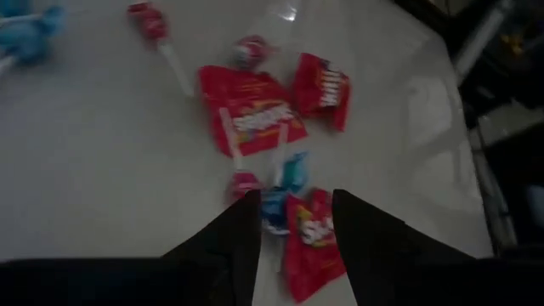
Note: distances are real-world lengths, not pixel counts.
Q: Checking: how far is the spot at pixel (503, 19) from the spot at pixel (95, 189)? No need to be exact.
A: Looks like 67 centimetres.
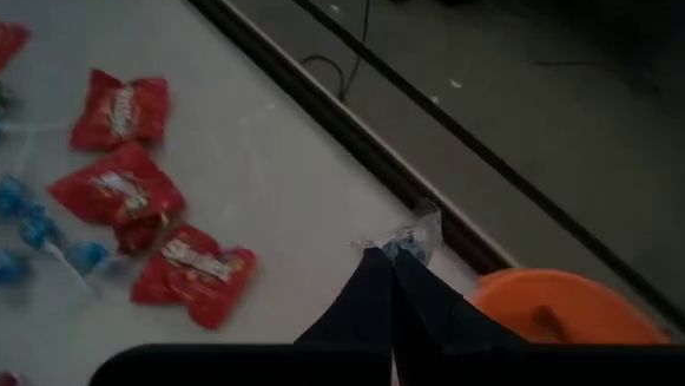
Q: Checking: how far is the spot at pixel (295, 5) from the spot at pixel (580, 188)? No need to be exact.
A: Looks like 156 centimetres.
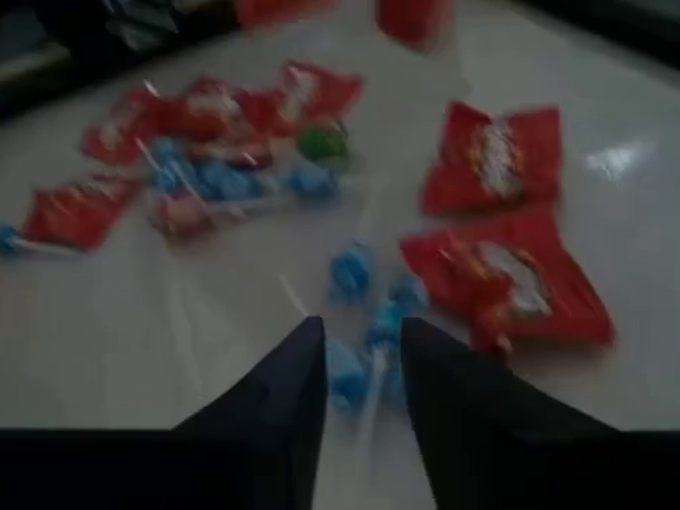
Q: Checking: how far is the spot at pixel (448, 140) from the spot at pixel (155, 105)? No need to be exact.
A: Looks like 25 centimetres.
